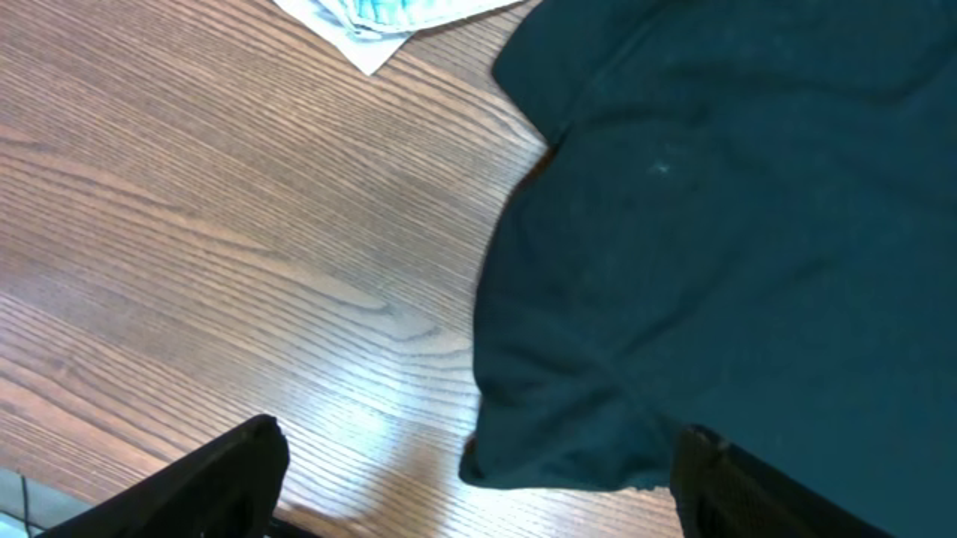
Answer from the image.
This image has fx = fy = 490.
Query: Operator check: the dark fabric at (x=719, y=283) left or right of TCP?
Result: My answer: right.
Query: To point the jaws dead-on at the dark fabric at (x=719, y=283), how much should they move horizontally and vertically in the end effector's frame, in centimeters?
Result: It's 16.7 centimetres to the right and 8.5 centimetres down in the gripper's frame.
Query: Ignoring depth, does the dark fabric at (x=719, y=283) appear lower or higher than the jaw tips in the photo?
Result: In the photo, the dark fabric at (x=719, y=283) appears higher than the jaw tips.
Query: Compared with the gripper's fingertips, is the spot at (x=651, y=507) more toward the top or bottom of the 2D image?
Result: The spot at (x=651, y=507) is nearer the bottom of the 2D image than the gripper's fingertips.
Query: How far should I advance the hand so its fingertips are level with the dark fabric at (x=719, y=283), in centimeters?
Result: Roughly 22.9 centimetres ahead of the tips.
